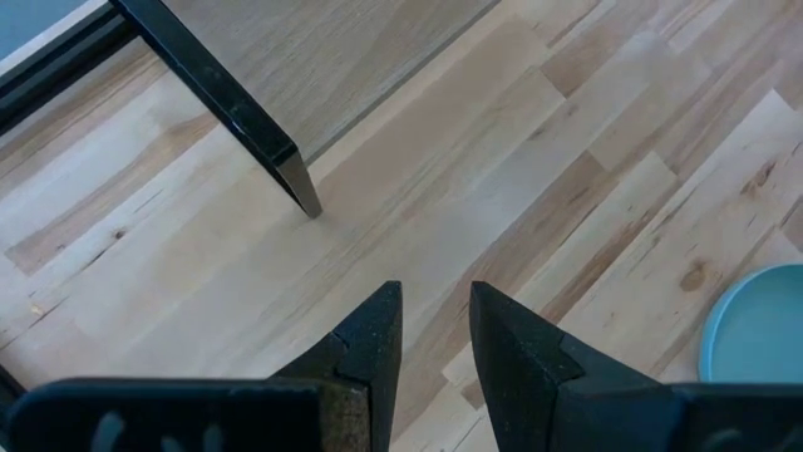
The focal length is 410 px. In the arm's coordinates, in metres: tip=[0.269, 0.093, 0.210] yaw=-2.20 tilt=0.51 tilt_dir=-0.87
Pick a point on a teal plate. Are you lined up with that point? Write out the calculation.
Teal plate: pixel (750, 345)
Going straight down, the gripper lands at: (383, 294)
Offset right in the image ≈ 0.335 m
Offset up in the image ≈ -0.049 m
Image right, in the arm's axes = (cos(yaw), sin(yaw)) = (cos(-2.20), sin(-2.20)) = (-0.589, -0.808)
Image up, in the arm's axes = (-sin(yaw), cos(yaw)) = (0.808, -0.589)
Move = offset right × image right + offset up × image up = 0.335 × (-0.589, -0.808) + (-0.049) × (0.808, -0.589) = (-0.237, -0.242) m
Target = tip + move = (0.269, 0.093) + (-0.237, -0.242) = (0.032, -0.149) m
Distance to move = √((-0.237)² + (-0.242)²) = 0.339 m
Lined up (within 0.02 m)? 0.339 ≥ 0.02, so no
